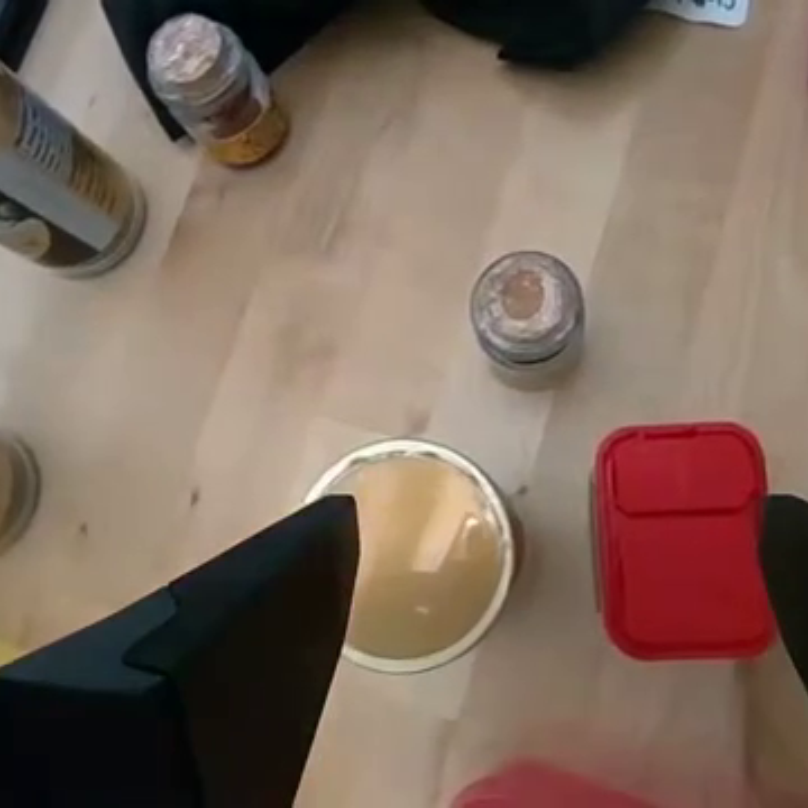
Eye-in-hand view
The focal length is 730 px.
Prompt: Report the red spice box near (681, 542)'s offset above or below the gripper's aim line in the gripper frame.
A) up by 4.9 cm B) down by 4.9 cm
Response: B) down by 4.9 cm

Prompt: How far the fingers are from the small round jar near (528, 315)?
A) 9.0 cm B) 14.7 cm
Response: B) 14.7 cm

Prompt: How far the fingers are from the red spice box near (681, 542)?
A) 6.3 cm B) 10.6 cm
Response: B) 10.6 cm

